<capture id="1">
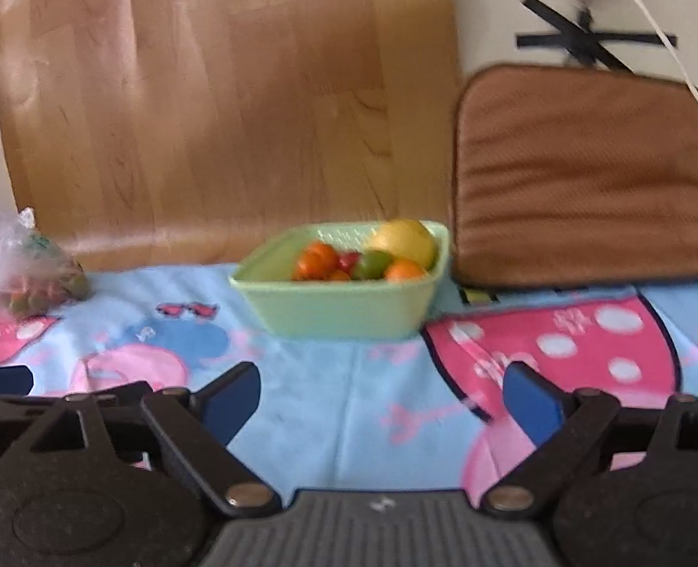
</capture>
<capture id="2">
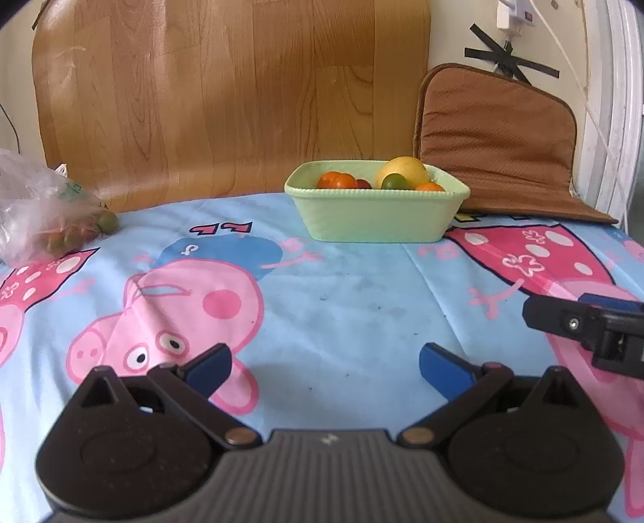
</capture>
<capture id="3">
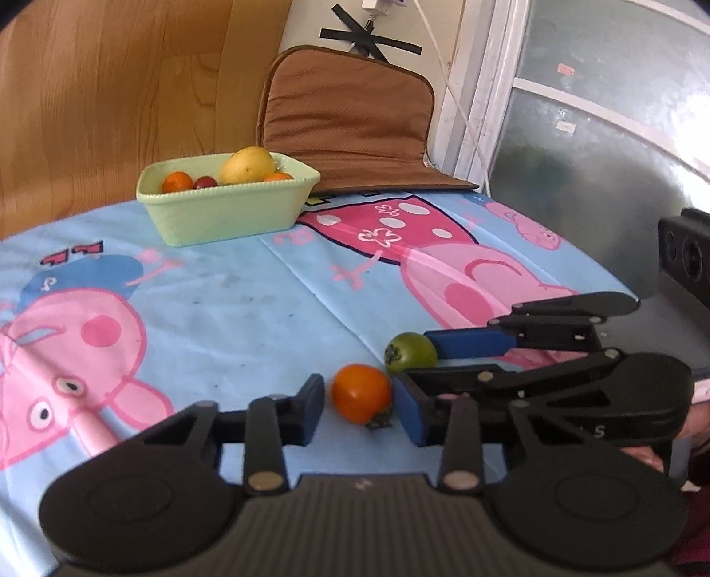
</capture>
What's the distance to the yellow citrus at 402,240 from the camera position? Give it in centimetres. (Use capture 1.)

39.5

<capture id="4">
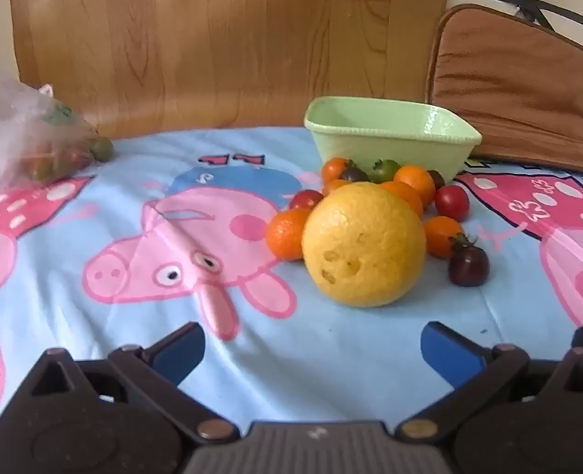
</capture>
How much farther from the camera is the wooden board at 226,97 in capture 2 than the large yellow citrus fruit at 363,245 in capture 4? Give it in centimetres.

22.6

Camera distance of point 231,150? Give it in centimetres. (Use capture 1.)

54.1

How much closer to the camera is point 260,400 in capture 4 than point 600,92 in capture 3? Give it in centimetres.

23.2

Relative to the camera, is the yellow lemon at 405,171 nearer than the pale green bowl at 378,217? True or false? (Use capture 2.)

False.

